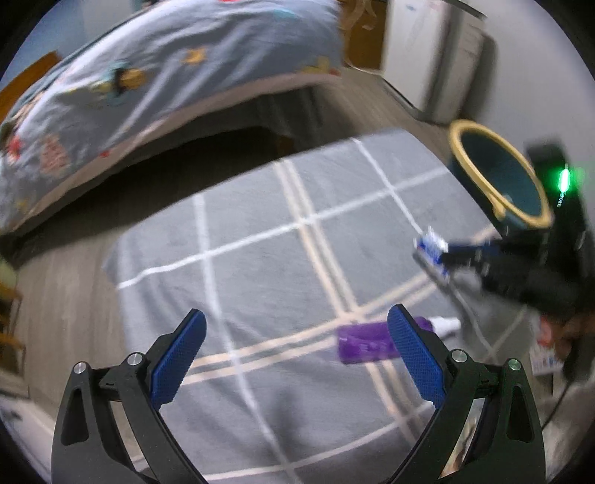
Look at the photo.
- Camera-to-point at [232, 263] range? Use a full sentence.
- The point at [232, 263] appears at a camera distance of 0.242 meters.
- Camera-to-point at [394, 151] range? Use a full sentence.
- The point at [394, 151] appears at a camera distance of 0.315 meters.
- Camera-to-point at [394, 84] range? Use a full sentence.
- The point at [394, 84] appears at a camera distance of 0.810 meters.
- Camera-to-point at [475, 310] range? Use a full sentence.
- The point at [475, 310] appears at a camera distance of 0.199 meters.
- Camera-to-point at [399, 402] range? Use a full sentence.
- The point at [399, 402] appears at a camera distance of 0.165 meters.
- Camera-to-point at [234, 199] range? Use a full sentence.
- The point at [234, 199] appears at a camera distance of 0.282 meters.
